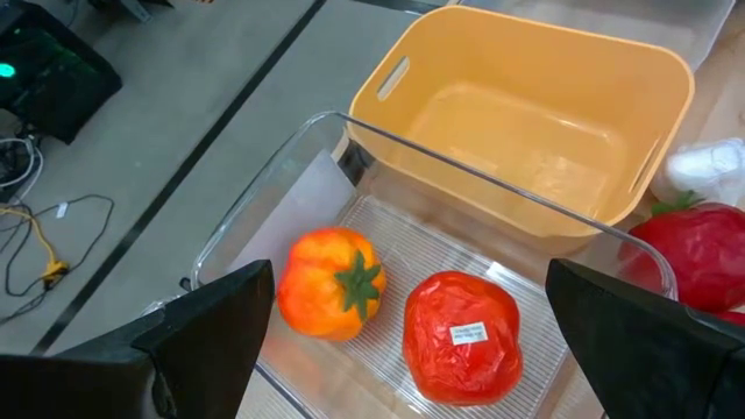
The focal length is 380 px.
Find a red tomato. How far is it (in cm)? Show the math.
Position in the image: (462, 335)
Opposite edges: (404, 338), (517, 338)
Apparent span = 517 - 404 = 113 px
True span: about 6.4 cm
Depth = focal length * true span / apparent span = 380 * 6.4 / 113 = 21.5 cm
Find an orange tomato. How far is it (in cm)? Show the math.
Position in the image: (332, 281)
Opposite edges: (317, 337), (349, 230)
Apparent span = sqrt((349 - 317)^2 + (337 - 230)^2) = 112 px
True span: about 7.5 cm
Depth = focal length * true span / apparent span = 380 * 7.5 / 112 = 25.4 cm
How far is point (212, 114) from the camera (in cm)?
176.1
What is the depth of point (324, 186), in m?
0.306
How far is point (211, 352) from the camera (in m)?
0.075
